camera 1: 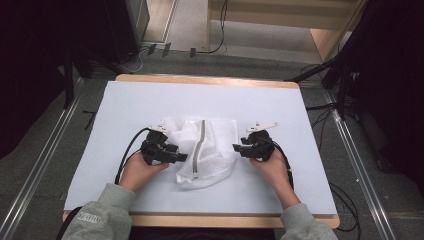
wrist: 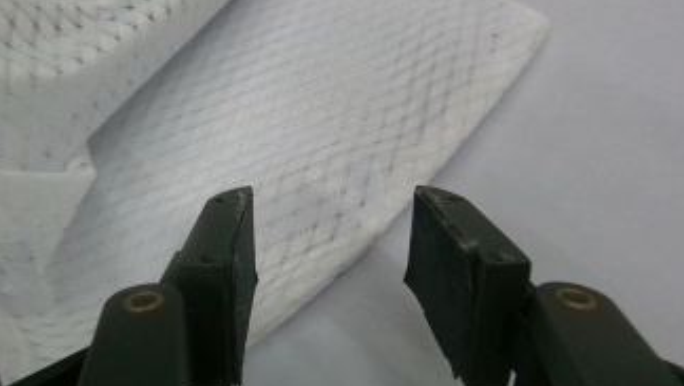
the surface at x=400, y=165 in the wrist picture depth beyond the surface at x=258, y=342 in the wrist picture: 2.6 cm
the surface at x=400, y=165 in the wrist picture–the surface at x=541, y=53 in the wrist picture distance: 6.7 cm
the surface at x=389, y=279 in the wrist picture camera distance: 12.9 cm
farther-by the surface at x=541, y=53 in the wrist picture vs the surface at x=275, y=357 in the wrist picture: 4.7 cm
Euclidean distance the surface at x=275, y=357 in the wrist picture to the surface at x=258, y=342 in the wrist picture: 0.6 cm
